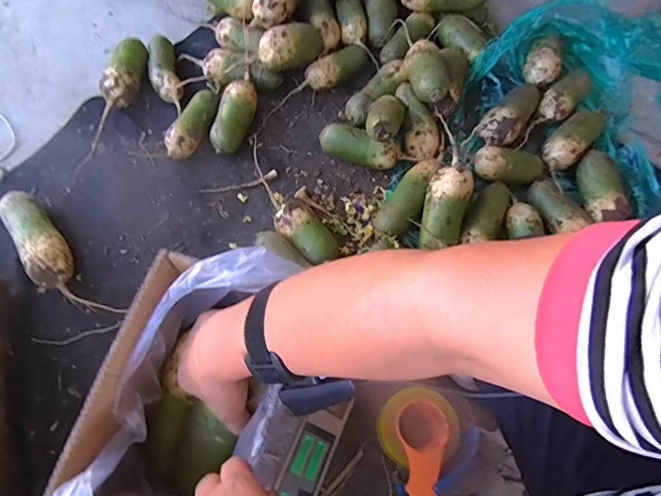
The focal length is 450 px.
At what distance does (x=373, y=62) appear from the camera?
0.97m

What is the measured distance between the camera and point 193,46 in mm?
1016

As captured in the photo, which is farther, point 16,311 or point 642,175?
point 642,175

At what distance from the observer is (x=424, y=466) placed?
2.185 ft

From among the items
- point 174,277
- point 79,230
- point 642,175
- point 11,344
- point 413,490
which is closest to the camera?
point 174,277

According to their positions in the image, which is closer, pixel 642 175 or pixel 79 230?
pixel 79 230

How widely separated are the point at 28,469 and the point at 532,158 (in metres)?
1.03

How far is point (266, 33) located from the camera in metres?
0.87

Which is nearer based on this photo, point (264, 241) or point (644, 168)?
point (264, 241)

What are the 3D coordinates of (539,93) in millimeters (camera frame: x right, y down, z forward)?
(409, -304, 936)

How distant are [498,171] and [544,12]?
377 mm

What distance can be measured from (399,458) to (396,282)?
1.784 feet

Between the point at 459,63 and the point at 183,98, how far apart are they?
0.56m

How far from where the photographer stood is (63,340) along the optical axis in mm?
744

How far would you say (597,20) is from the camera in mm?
963

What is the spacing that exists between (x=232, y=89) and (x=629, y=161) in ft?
2.55

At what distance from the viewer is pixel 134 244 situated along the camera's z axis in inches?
32.19

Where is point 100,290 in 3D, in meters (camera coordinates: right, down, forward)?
(-0.414, 0.077, 0.773)

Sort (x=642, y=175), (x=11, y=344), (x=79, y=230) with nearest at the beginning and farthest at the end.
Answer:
1. (x=11, y=344)
2. (x=79, y=230)
3. (x=642, y=175)

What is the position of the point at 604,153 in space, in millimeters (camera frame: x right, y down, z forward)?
(515, -178, 904)

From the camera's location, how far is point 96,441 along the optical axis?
1.249ft

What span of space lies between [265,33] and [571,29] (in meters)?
0.63

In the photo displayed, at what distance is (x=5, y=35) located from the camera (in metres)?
0.98
